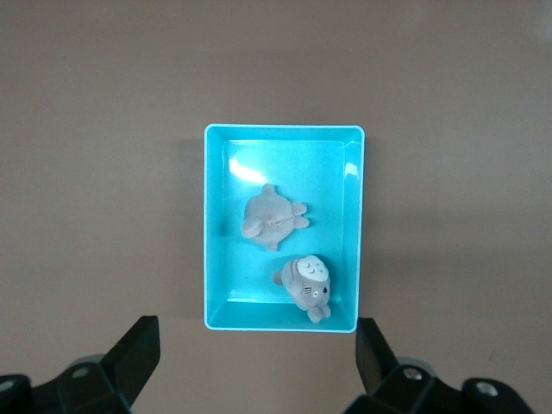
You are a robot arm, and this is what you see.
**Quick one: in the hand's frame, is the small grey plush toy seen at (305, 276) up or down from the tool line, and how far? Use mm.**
Move the gripper 80 mm down.

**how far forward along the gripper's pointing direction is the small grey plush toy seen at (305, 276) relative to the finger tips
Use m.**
Approximately 0.382 m.

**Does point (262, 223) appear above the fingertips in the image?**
Yes.

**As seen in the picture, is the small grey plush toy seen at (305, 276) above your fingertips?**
Yes.

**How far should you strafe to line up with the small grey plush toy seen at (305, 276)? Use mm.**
It comes to 54 mm right.

